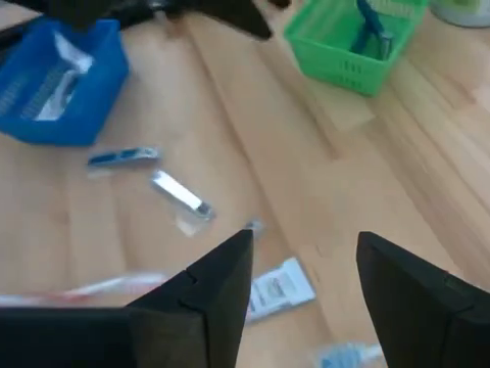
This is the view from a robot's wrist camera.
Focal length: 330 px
[request] For alignment with the white tube @ x=279, y=288, how much vertical motion in the tool frame does the gripper need (inches)? Count down as positive.
[reply] +4.3
[request] Lateral offset, tool tip to the white tube @ x=279, y=288 (inches)? Count left as positive.
[reply] +0.5
[request] Estimate how much forward motion is left before the fingertips come level with the white tube @ x=279, y=288. Answer in inches.
[reply] 4.6
